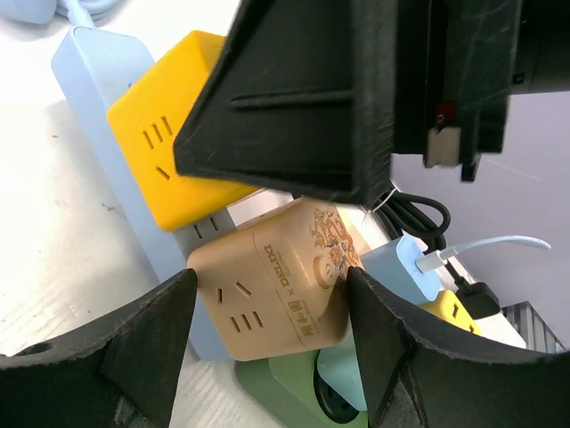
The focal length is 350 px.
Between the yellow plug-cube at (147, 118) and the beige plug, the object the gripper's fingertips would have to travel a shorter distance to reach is the beige plug.
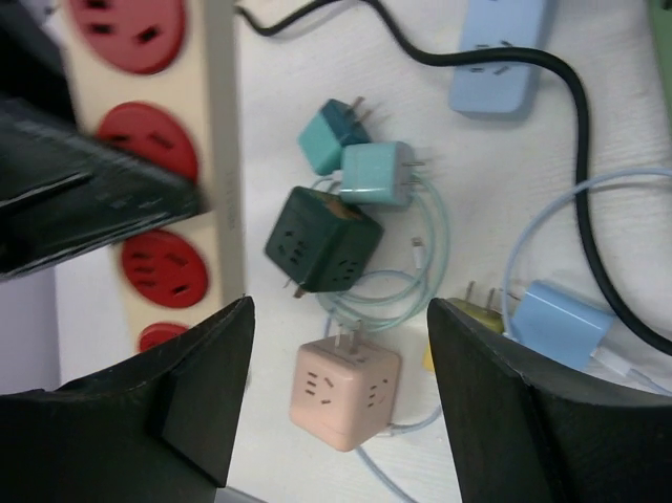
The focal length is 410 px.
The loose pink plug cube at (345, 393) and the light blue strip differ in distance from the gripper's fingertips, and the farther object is the light blue strip.
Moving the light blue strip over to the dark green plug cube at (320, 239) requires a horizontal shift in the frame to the left.
